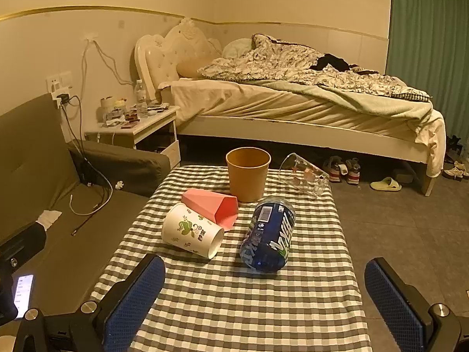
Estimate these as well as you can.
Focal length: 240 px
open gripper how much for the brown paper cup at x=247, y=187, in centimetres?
7.3 cm
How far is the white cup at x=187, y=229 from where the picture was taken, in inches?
13.3 in
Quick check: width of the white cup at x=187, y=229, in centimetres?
5.8 cm
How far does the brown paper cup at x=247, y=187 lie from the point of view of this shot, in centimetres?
47.1 cm
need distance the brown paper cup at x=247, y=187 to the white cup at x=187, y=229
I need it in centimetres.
16.8 cm
